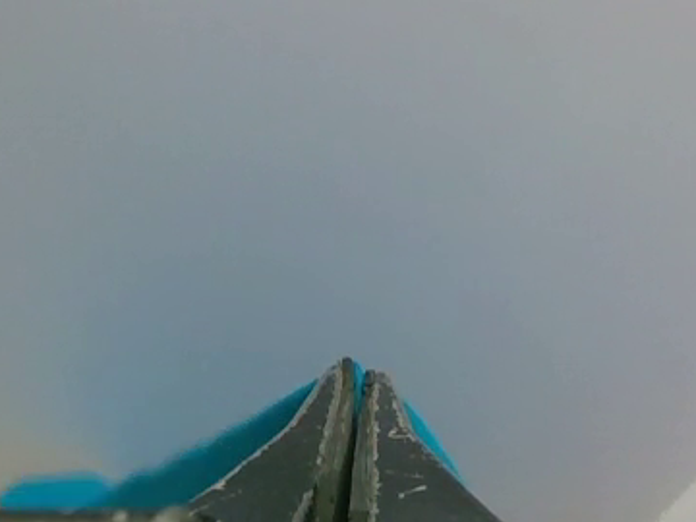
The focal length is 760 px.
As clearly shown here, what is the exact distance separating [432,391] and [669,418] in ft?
1.129

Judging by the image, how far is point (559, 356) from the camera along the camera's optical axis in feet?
2.305

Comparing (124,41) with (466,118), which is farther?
(466,118)

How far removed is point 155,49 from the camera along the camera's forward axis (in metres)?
0.421

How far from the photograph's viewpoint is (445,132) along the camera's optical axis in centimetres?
50.9

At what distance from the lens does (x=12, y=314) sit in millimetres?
496

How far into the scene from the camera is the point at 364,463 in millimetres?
97

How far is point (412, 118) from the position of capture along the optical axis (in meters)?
0.495

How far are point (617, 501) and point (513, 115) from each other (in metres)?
0.620

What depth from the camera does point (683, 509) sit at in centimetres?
95.9

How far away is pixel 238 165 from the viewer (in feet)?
1.573

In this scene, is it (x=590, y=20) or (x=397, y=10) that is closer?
(x=397, y=10)

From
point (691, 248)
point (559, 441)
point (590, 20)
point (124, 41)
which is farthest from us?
point (559, 441)

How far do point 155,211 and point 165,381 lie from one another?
15.1 cm

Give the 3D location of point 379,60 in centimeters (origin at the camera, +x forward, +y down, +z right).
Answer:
(46.3, -12.1, 2.0)

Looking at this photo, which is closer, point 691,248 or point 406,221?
point 406,221

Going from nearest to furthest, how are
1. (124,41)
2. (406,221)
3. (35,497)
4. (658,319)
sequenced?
(124,41) < (406,221) < (35,497) < (658,319)

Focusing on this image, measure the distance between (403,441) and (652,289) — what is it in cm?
64.2

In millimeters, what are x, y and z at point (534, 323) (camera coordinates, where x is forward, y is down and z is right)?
(660, 56, 166)

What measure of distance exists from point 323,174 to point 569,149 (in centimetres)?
18.6

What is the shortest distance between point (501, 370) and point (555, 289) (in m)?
0.097

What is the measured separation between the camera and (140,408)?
57.8cm

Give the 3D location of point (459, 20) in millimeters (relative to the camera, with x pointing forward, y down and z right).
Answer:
(462, -146, 68)
